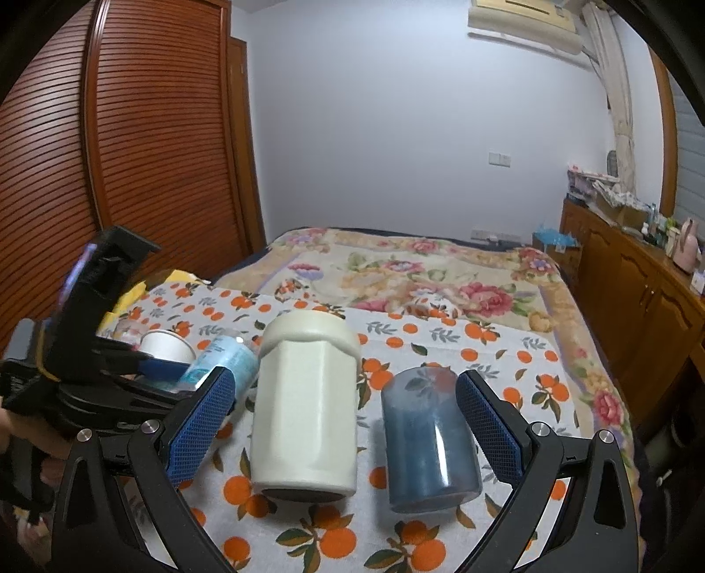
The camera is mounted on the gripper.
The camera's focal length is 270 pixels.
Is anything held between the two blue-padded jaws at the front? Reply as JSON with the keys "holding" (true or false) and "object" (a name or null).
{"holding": false, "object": null}
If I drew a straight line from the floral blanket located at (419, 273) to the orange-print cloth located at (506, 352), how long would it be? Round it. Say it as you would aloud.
Seventy-five centimetres.
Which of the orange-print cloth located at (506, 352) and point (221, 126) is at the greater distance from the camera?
Point (221, 126).
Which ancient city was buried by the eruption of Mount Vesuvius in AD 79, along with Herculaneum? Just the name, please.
Pompeii
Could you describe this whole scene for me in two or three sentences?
This is a bedroom with pale walls, a reddish-brown slatted wardrobe on the left and a wooden cabinet cluttered with items on the right. A floral cover lies on the bed, with a fruit-patterned cloth in front of it holding several cup-like containers. A hand at the left edge is by a black device, and an air conditioner is mounted high on the wall.
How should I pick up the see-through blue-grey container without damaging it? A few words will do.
Gently, by its sides, without squeezing hard
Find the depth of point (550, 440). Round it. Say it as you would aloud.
Six centimetres.
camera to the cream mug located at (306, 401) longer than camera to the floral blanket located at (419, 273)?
No.
